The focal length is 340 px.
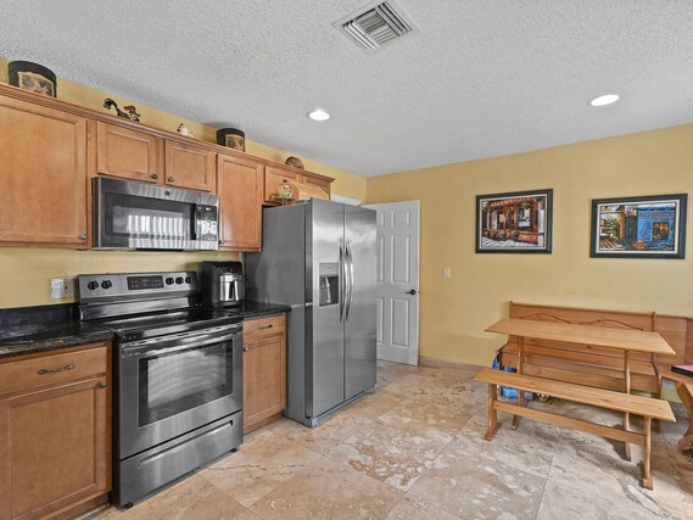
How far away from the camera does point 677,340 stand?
9.85 feet

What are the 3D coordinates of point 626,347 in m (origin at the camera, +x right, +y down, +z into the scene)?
(1.92, 0.60, 2.38)

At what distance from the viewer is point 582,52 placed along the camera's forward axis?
1.96m

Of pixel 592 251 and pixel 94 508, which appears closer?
pixel 94 508

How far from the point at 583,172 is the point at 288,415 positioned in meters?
3.65

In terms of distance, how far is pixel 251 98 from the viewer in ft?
8.22

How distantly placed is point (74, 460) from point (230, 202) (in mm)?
1913

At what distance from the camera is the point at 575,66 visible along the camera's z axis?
6.87ft

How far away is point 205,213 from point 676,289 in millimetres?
4050

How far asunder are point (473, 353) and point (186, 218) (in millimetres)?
3420

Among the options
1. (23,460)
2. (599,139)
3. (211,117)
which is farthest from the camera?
(599,139)

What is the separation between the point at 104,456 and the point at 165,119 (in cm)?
235

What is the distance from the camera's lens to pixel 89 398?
1776mm

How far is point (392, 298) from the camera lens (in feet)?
15.1

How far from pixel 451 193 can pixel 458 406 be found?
96.1 inches

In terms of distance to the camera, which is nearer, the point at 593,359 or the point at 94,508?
the point at 94,508

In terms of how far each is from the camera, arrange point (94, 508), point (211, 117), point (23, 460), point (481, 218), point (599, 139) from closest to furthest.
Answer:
point (23, 460) < point (94, 508) < point (211, 117) < point (599, 139) < point (481, 218)

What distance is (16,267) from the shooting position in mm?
2003

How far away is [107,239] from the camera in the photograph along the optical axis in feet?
6.81

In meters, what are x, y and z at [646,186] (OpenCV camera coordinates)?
(2.74, -0.67, 3.18)

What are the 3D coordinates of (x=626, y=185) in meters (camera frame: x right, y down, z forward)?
(2.63, -0.70, 3.26)

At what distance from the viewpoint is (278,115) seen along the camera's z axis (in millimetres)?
2804
